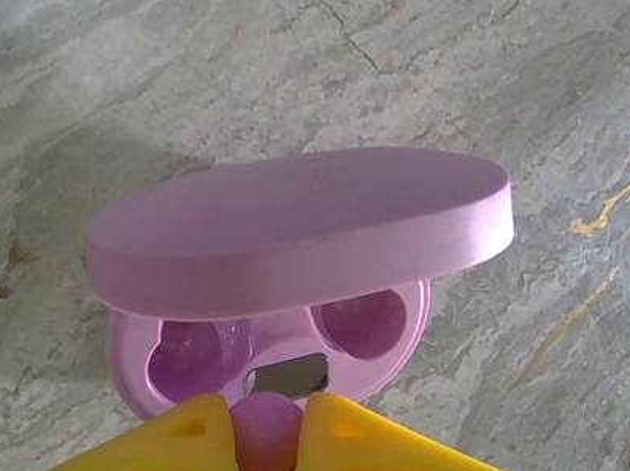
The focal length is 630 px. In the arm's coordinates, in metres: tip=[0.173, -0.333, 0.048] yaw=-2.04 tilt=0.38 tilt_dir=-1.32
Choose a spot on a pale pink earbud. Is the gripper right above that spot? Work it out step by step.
Pale pink earbud: pixel (268, 454)
Where the gripper would land: (235, 385)
Error right in the image: about -0.004 m
Error up in the image: about 0.007 m (measured in the arm's xy plane; from this camera angle, the point appears below the landing spot)
Image right, in the arm's axes = (cos(yaw), sin(yaw)) = (cos(-2.04), sin(-2.04)) = (-0.452, -0.892)
Image up, in the arm's axes = (-sin(yaw), cos(yaw)) = (0.892, -0.452)
Move = error right * image right + error up * image up = -0.004 * (-0.452, -0.892) + 0.007 * (0.892, -0.452) = (0.008, 0.000) m
Goal = tip + move = (0.173, -0.333) + (0.008, 0.000) = (0.181, -0.333) m
Length of the move = sqrt(0.008^2 + 0.000^2) = 0.008 m
Lined up (within 0.02 m)? 0.008 < 0.02, so yes
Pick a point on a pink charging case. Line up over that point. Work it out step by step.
Pink charging case: pixel (294, 229)
Where the gripper would land: (235, 385)
Error right in the image: about -0.001 m
Error up in the image: about 0.035 m
Image right, in the arm's axes = (cos(yaw), sin(yaw)) = (cos(-2.04), sin(-2.04)) = (-0.452, -0.892)
Image up, in the arm's axes = (-sin(yaw), cos(yaw)) = (0.892, -0.452)
Move = error right * image right + error up * image up = -0.001 * (-0.452, -0.892) + 0.035 * (0.892, -0.452) = (0.032, -0.015) m
Goal = tip + move = (0.173, -0.333) + (0.032, -0.015) = (0.205, -0.348) m
Length of the move = sqrt(0.032^2 + (-0.015)^2) = 0.035 m
Lined up to begin with (within 0.02 m)? 0.035 >= 0.02, so no
